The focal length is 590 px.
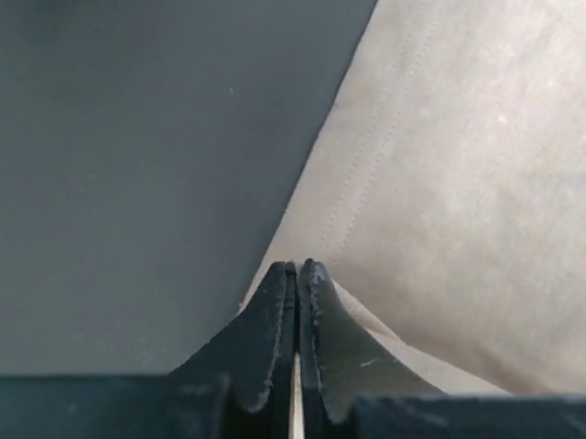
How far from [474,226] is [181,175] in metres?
0.098

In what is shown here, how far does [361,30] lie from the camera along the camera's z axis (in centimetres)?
19.7

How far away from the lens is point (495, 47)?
19.7 cm

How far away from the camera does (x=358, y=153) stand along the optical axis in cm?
19.3

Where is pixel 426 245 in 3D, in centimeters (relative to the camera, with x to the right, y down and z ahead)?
(4.4, 0.8, 19.1)

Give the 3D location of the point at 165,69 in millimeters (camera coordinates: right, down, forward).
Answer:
(-43, -50, 193)

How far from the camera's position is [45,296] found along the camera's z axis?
0.187 metres

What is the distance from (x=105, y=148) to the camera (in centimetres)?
19.1

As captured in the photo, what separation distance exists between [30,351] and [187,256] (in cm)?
5.8

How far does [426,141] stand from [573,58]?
0.194 feet

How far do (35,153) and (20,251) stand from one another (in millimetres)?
32

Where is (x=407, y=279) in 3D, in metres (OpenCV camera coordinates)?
(0.037, 0.020, 0.190)

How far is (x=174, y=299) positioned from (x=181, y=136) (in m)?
0.053

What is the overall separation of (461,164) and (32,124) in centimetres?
14.2

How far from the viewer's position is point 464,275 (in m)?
0.191

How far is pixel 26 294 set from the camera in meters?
0.187

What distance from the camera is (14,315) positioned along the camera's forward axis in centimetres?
18.7

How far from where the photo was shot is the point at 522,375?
18.9 cm
